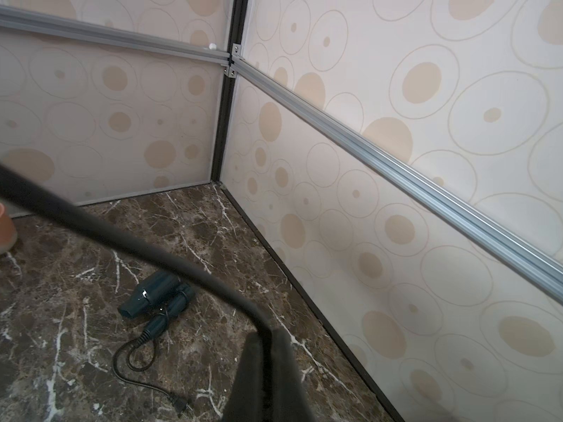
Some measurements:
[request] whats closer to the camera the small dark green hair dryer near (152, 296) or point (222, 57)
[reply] That would be the small dark green hair dryer near (152, 296).
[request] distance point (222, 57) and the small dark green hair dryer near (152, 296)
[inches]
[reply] Looks like 26 in.
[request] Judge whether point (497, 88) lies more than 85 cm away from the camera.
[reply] nope
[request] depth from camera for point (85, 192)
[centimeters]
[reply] 71 cm from the camera.
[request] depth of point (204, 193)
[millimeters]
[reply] Depth: 870 mm.
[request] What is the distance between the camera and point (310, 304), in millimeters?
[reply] Estimated at 702 mm.
